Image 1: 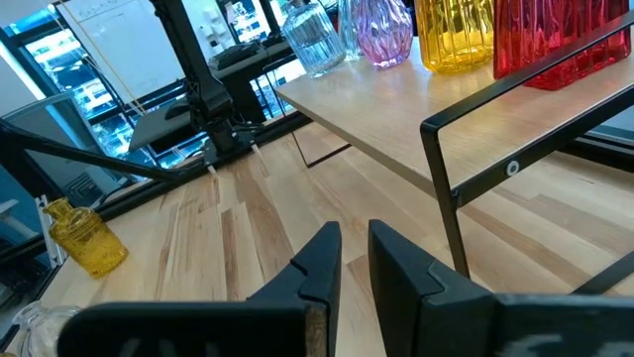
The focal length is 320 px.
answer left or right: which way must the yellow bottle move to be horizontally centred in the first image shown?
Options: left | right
right
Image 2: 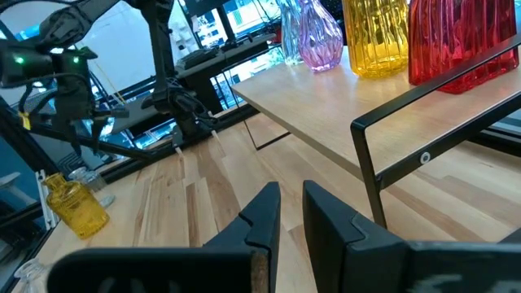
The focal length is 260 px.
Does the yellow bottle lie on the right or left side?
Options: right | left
left
